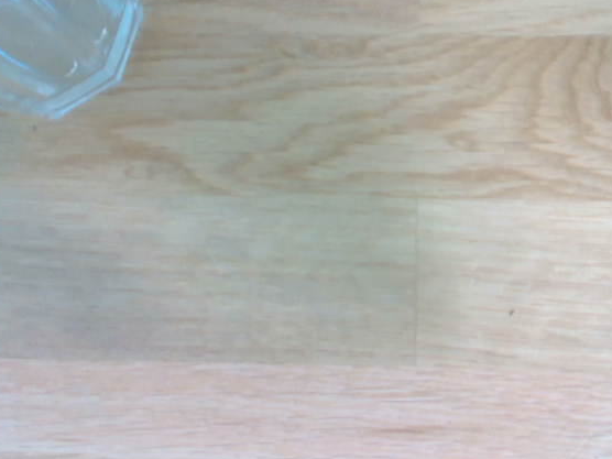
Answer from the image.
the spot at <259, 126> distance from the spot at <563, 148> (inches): 4
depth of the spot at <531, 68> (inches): 8
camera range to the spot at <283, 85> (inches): 8
